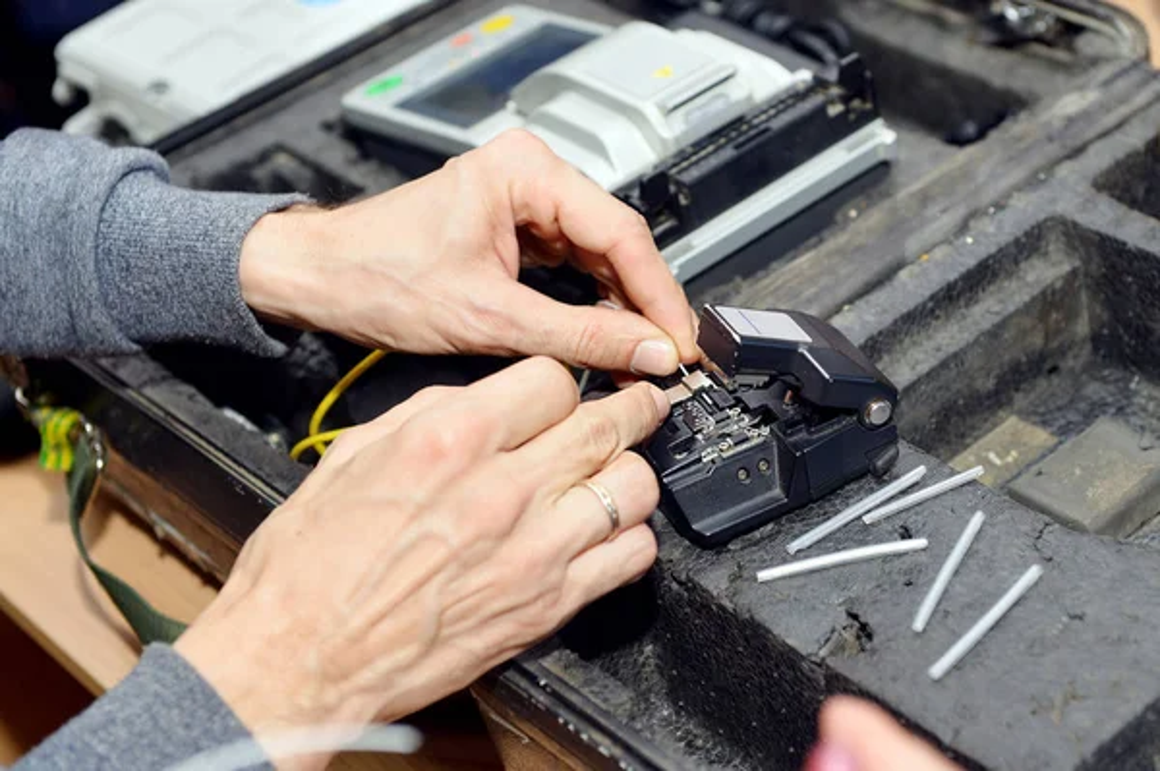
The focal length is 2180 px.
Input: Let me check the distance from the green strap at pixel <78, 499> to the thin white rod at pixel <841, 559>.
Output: 352 mm
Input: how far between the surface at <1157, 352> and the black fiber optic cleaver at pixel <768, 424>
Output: 194 mm
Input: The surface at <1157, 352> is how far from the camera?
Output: 854 mm
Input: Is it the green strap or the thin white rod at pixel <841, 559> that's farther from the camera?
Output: the green strap
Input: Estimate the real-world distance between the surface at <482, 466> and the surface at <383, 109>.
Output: 321 mm
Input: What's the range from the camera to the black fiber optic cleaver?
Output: 750 mm
